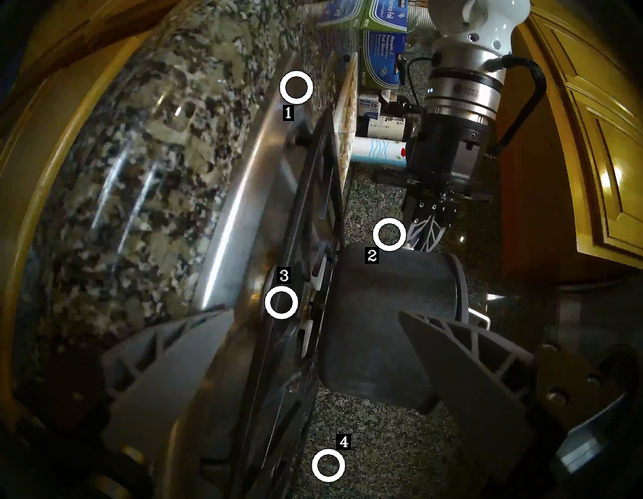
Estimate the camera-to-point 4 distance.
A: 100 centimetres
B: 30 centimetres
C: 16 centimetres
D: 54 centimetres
D
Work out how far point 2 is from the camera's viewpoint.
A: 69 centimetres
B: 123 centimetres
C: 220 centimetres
A
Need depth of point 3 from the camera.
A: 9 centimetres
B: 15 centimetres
B
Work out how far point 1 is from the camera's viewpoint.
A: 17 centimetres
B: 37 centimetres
A
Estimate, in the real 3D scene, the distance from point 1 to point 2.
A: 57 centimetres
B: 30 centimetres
A
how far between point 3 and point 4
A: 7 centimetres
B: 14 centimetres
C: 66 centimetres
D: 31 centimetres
C
